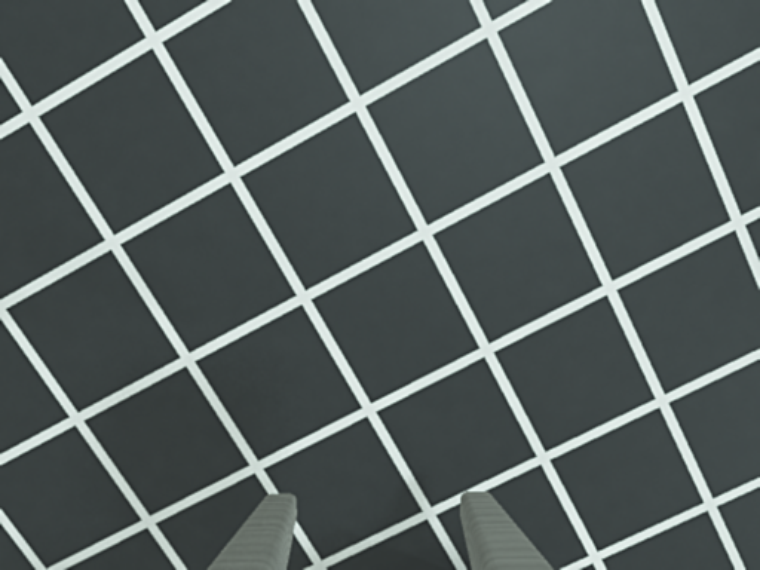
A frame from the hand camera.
Determine the left-right offset of pixel column 741, row 267 from the fingertips. Round it. Reply in plain English.
Answer: The side-to-side move that centers the gripper on pixel column 741, row 267 is 9 cm right.
Does pixel column 14, row 358 lie on the left-hand or right-hand side of the gripper? Reply in plain English.
Answer: To line up with pixel column 14, row 358, the gripper must shift left.
Along the gripper's pointing direction, how far is the fingertip plane from pixel column 370, row 71? Round it. Reply in plain English.
Answer: Looking down the gripper's axis, the fingertips are behind pixel column 370, row 71 by 4 cm.
Could you tell me the side and height adjustment to line the gripper up with pixel column 370, row 71? Round it. Reply in plain English.
Answer: The in-plane displacement between the gripper axis and pixel column 370, row 71 amounts to 0 cm left and 9 cm up.
